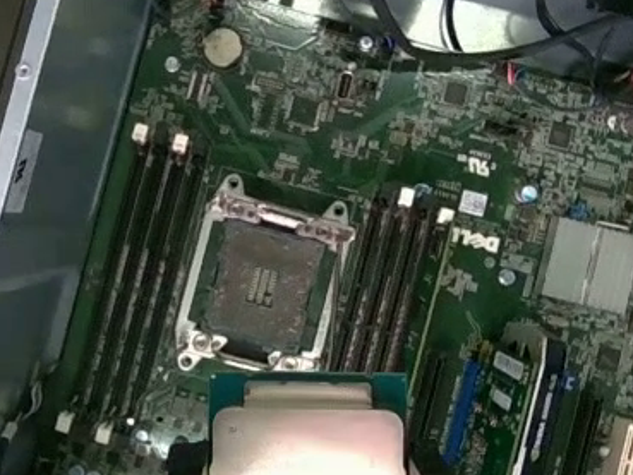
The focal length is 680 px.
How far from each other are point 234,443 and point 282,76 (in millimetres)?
237

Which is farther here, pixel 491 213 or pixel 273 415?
pixel 491 213

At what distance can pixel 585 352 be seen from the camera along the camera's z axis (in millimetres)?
363

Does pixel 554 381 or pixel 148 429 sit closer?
pixel 554 381

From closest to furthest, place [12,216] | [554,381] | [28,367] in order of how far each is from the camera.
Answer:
[12,216]
[554,381]
[28,367]

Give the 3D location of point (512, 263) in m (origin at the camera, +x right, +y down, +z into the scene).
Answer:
(0.100, 0.013, 0.360)

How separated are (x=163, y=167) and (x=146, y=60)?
5.7 cm

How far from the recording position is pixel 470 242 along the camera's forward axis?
0.358 metres

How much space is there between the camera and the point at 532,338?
305mm

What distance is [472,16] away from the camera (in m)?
0.369

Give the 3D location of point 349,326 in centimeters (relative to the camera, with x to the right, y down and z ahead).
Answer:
(1.6, 4.5, 34.9)

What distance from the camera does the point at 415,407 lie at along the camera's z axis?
35.7cm

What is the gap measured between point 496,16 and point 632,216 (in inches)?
5.03

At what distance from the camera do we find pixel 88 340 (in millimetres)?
342

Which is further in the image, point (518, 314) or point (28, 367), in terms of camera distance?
point (518, 314)

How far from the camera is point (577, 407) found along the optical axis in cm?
36.2

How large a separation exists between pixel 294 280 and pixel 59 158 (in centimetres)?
13.5

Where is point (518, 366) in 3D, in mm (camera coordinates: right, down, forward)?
(87, 55, 302)

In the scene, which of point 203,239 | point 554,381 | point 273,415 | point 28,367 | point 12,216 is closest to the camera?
point 273,415

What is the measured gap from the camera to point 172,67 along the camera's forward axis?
344mm

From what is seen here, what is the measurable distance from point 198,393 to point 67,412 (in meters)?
0.065

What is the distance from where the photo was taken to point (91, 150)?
30.9cm

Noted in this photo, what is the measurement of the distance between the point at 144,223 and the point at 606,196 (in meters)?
0.239
